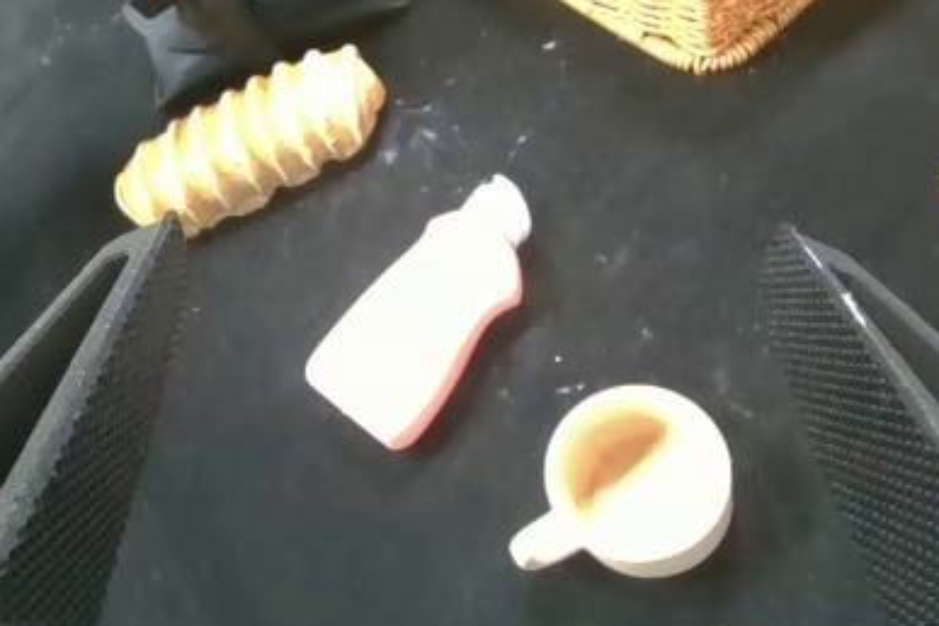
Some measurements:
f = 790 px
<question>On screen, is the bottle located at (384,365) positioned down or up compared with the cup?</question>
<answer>Up</answer>
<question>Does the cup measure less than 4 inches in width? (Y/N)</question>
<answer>Y</answer>
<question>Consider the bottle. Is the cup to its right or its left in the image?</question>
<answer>Right</answer>
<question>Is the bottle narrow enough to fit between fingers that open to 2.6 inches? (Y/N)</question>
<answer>Y</answer>
